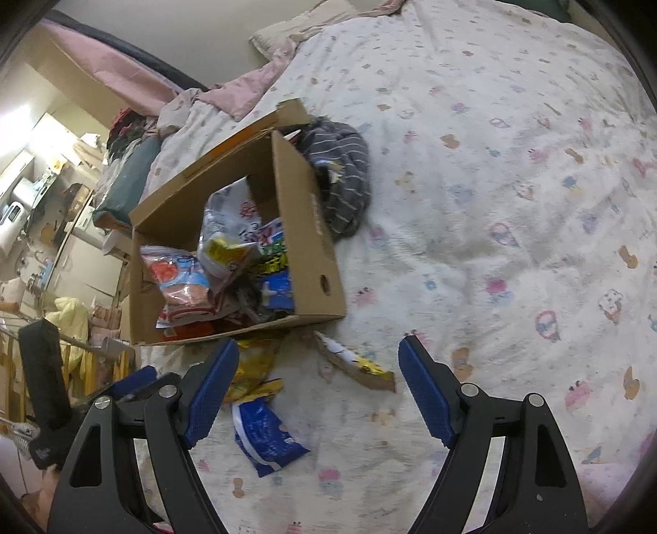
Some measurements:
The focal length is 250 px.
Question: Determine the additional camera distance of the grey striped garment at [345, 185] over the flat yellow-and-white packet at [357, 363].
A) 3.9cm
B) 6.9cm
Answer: B

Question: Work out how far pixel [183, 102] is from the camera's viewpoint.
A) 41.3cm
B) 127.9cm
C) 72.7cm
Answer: C

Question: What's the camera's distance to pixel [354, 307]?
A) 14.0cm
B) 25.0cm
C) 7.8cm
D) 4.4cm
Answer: B

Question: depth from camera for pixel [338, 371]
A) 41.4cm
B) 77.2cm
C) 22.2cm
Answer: C

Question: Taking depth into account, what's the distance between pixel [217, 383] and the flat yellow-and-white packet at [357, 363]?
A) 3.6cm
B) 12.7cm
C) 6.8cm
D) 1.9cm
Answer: B

